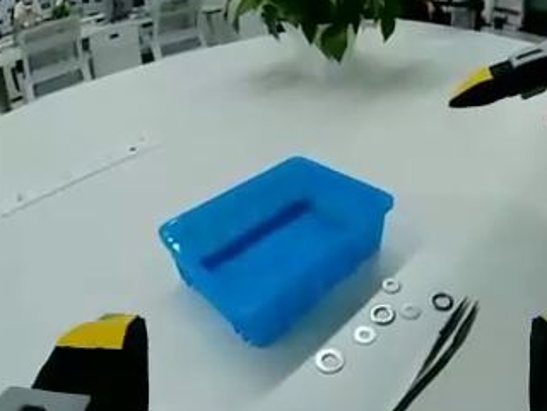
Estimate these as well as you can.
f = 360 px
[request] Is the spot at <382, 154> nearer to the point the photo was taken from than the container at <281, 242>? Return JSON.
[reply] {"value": false}
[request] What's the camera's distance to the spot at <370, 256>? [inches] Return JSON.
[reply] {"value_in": 12.4}
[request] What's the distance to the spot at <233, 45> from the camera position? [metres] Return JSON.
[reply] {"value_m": 1.172}
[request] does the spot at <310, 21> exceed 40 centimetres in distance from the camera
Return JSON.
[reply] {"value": true}
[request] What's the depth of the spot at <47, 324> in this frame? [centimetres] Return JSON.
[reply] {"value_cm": 26.8}
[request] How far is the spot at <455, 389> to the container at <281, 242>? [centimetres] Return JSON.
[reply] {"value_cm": 20.1}
